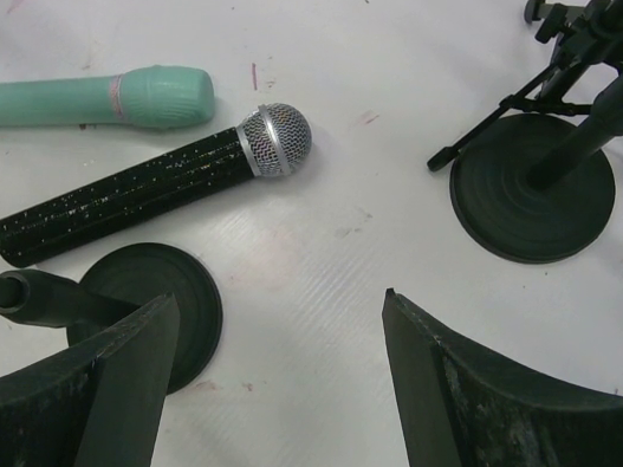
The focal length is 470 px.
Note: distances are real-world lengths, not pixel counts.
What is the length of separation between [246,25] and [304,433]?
1.051 ft

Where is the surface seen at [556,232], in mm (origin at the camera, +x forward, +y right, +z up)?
(315, 165, 1)

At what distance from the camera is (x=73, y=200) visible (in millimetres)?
317

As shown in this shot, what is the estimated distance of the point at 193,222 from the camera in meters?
0.345

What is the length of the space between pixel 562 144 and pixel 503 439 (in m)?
0.259

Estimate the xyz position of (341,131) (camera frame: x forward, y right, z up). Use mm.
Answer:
(358, 22, 78)

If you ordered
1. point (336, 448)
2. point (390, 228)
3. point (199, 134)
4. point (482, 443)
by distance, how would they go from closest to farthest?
point (482, 443), point (336, 448), point (390, 228), point (199, 134)

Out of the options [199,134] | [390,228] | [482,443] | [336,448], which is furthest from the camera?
[199,134]

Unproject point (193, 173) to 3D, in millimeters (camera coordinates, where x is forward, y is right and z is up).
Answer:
(315, -81, 41)

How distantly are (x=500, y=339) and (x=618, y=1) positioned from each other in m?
0.205

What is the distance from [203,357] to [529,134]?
0.902 ft

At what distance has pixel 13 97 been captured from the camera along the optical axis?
1.140ft

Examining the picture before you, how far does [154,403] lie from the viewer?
122 mm

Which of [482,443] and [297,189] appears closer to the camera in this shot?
[482,443]

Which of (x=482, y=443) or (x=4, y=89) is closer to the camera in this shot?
(x=482, y=443)

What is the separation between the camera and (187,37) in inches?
15.24

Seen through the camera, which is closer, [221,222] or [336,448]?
[336,448]

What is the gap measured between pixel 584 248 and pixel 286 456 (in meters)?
0.247

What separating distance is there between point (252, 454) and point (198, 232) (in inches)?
6.28

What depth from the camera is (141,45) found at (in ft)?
1.271

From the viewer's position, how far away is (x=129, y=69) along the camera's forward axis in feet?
1.252

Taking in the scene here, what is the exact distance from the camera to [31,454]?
0.216ft

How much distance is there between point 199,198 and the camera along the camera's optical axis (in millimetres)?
329
